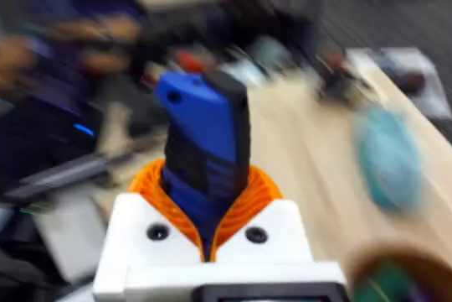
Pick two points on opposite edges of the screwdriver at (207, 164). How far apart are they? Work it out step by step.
True span ~ 4.7 cm
Edge pixels: (163, 169), (249, 161)
Span in pixels = sqrt((249 - 163)**2 + (169 - 161)**2) = 86 px
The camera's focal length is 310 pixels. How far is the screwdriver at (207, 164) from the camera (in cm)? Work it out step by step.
Distance from the camera = focal length * true span / span in pixels = 310 * 4.7 / 86 = 16.9 cm
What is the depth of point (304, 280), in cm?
10.5
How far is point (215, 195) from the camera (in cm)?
16.6
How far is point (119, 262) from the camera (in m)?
0.115
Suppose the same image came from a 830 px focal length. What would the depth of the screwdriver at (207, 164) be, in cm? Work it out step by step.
Distance from the camera = focal length * true span / span in pixels = 830 * 4.7 / 86 = 45.4 cm
